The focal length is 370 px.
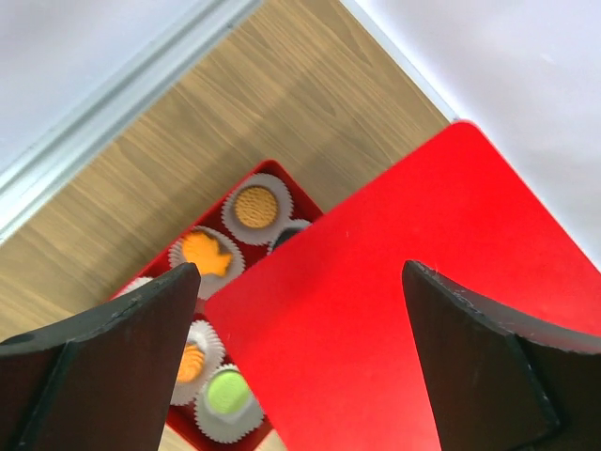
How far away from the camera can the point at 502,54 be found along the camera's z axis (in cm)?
44.1

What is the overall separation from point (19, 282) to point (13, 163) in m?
0.132

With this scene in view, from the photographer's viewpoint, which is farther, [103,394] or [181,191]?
[181,191]

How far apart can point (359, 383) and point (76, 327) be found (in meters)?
0.219

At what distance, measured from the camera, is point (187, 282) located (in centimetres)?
13.8

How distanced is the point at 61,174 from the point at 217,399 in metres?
0.289

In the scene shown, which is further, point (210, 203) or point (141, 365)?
point (210, 203)

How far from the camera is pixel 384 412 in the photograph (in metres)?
0.258

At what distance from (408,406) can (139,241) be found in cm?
30.0

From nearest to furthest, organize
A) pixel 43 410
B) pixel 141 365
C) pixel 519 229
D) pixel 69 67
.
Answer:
pixel 43 410 → pixel 141 365 → pixel 519 229 → pixel 69 67

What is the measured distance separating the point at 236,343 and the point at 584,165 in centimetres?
49.8

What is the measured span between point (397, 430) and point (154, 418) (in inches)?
8.01

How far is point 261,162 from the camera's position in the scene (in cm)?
43.1

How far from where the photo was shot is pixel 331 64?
0.485 meters

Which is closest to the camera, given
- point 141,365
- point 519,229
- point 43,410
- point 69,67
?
point 43,410

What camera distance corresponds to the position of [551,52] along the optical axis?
0.405 m

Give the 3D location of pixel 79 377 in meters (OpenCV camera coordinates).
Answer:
(-0.045, 0.030, 0.073)

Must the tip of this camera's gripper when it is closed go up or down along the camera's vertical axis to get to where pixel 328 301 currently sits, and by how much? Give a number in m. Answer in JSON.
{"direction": "down", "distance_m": 0.038}

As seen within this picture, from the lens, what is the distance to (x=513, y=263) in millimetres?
251

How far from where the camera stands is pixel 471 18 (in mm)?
432

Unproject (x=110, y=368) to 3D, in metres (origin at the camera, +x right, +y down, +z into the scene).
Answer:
(-0.045, 0.033, 0.084)

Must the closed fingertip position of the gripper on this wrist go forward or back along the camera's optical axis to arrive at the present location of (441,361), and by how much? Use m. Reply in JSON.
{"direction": "back", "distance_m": 0.040}

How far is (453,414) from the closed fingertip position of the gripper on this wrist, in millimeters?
74

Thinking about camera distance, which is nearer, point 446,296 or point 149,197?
point 446,296

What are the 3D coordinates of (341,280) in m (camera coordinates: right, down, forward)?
(0.028, 0.040, 0.271)

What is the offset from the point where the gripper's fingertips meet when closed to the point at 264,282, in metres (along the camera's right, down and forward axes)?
(-0.028, 0.025, 0.127)

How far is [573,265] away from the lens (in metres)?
0.243
